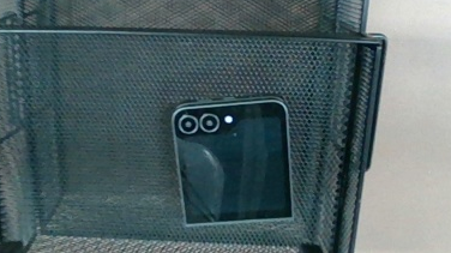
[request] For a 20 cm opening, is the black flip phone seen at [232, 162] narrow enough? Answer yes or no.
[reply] Yes
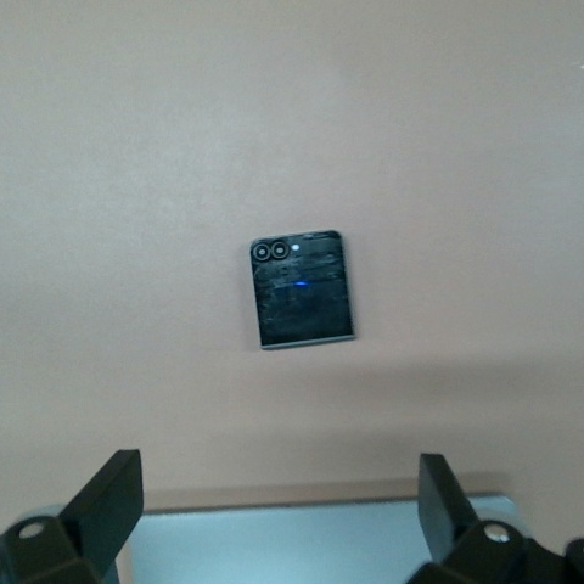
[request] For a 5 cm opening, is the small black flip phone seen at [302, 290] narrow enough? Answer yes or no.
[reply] No
